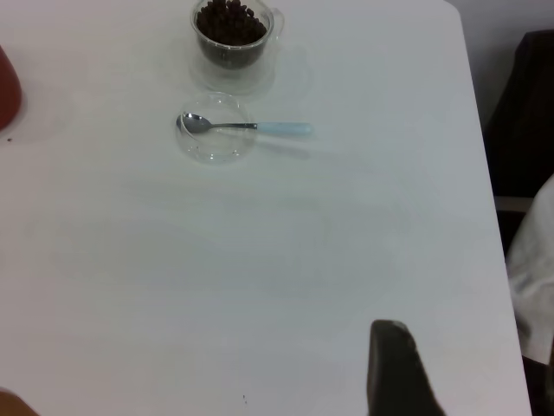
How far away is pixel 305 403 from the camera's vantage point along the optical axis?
0.44 metres

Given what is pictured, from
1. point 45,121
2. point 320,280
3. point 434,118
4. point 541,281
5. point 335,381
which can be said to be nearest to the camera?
point 335,381

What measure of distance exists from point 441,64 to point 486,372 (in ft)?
1.25

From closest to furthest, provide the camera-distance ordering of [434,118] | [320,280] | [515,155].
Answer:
[320,280] → [434,118] → [515,155]

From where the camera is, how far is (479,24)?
0.81 metres

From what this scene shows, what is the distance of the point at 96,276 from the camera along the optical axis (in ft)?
1.55

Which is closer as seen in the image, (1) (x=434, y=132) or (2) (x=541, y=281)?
(1) (x=434, y=132)

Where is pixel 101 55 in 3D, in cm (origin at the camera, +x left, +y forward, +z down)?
(19.6, 61.1, -18.1)

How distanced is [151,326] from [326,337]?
0.502 feet

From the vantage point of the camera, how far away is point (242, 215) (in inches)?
20.57

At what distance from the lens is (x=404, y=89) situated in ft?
2.09

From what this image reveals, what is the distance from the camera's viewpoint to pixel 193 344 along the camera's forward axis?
17.78 inches

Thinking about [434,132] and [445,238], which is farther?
[434,132]

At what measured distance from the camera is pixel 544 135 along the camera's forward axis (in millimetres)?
956

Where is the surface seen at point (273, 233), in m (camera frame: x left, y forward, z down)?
(-0.001, 0.516, 0.020)

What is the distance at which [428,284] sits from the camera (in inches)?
19.93

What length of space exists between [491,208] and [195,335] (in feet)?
1.10

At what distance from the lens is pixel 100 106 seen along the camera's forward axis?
57.3 cm

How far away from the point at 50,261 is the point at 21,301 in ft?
0.14

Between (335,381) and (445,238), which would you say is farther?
(445,238)

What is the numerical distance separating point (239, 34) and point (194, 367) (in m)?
0.34

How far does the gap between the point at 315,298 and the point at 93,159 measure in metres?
0.26

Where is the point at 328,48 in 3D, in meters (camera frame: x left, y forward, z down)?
(-0.070, 0.658, -0.205)
